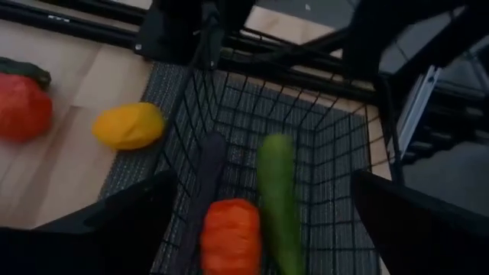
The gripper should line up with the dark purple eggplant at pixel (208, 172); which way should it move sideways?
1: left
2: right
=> 1
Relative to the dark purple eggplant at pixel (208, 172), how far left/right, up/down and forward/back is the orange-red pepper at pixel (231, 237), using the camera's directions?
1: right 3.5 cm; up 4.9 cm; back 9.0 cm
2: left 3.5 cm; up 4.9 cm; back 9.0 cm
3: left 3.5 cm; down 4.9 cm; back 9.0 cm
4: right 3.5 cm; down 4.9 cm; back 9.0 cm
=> 4
